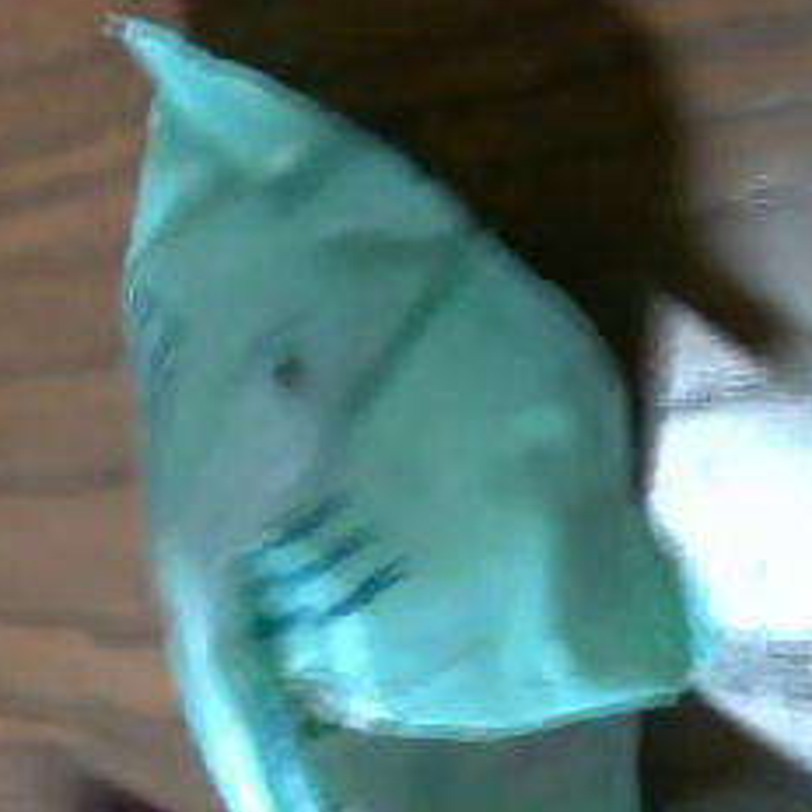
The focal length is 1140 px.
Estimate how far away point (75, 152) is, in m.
0.119
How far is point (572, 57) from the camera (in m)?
0.098
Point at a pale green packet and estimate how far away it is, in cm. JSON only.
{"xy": [414, 575], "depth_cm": 8.8}
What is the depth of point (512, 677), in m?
0.091
